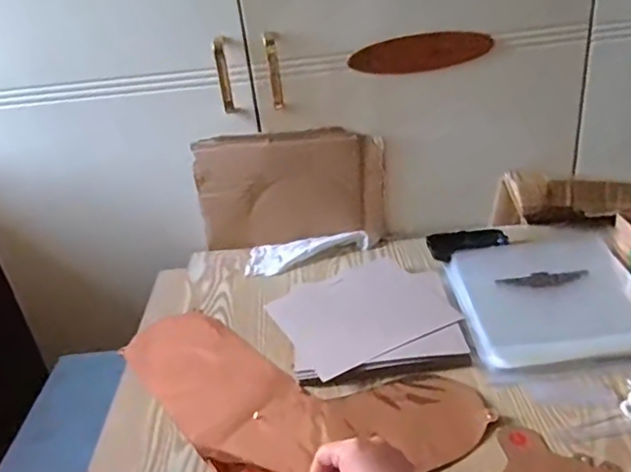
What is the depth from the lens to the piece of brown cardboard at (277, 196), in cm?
87.6
